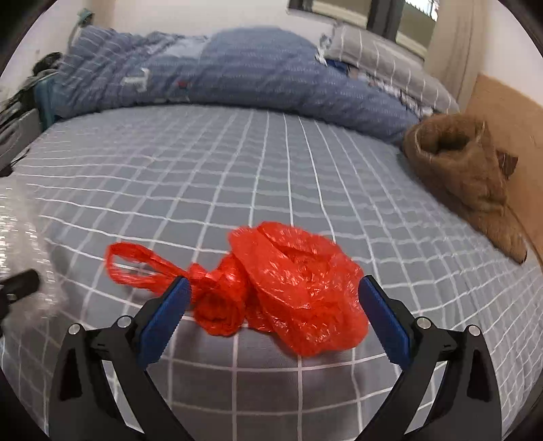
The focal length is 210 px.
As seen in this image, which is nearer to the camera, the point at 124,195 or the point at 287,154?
the point at 124,195

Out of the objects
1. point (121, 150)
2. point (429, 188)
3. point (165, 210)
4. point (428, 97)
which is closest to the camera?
point (165, 210)

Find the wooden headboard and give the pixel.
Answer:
(509, 112)

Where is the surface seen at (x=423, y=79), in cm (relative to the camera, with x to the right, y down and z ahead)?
(58.2, -56.2, 52.9)

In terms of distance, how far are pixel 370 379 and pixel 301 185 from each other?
280 millimetres

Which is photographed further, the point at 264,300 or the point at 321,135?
the point at 321,135

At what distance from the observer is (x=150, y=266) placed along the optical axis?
0.175m

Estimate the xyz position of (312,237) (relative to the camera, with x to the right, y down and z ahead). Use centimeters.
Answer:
(3.0, 1.3, 17.1)

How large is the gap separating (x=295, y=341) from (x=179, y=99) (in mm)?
734

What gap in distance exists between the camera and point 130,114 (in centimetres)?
50.2

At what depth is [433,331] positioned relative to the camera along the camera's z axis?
0.055m

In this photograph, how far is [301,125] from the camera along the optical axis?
568 millimetres

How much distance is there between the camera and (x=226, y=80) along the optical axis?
0.510 metres

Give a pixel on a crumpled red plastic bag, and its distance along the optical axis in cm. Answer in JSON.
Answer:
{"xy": [288, 288], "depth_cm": 12.4}

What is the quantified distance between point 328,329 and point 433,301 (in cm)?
18.4

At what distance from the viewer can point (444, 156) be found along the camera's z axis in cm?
36.6

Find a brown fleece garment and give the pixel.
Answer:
[468,176]

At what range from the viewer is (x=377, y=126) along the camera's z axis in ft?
1.941

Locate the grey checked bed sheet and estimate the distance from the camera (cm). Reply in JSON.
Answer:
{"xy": [238, 176], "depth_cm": 31.6}

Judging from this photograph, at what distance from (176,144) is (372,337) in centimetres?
45.1

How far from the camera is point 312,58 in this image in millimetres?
518
